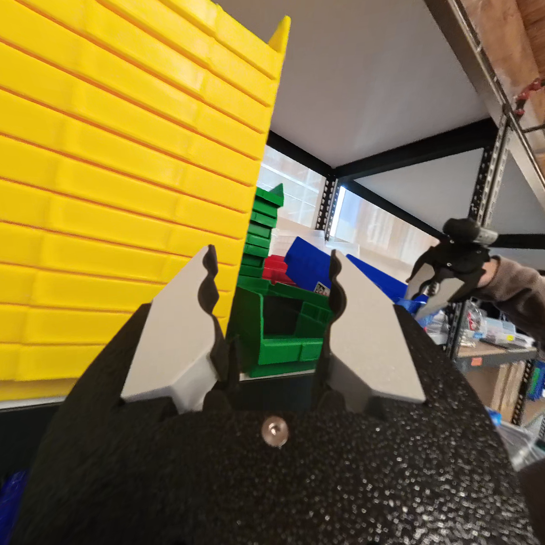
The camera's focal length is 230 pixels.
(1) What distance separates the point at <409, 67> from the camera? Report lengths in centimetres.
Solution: It's 49.9 cm away.
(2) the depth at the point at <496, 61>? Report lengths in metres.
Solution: Looks like 1.760 m.
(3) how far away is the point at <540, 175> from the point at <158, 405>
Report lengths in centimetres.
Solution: I get 125.4 cm.
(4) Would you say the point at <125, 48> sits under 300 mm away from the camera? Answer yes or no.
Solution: yes
